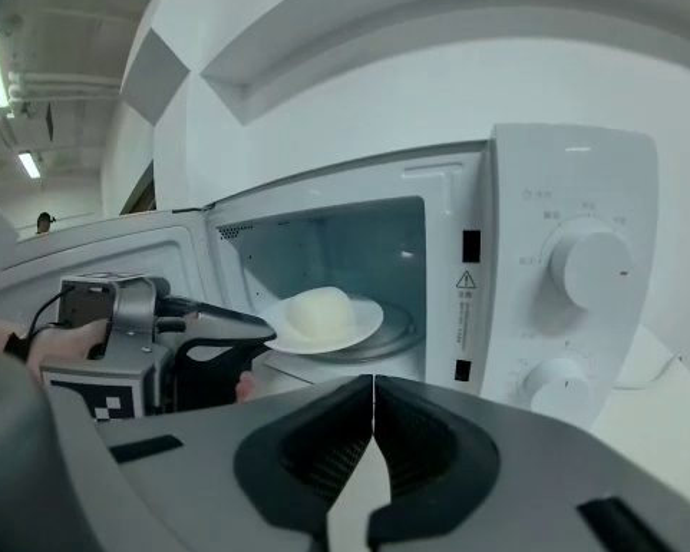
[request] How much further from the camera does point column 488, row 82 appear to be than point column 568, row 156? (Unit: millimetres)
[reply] 199
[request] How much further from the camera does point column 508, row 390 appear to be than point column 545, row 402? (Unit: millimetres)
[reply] 21
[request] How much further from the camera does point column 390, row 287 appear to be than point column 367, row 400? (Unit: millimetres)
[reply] 327
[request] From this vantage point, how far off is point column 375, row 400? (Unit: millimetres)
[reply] 102
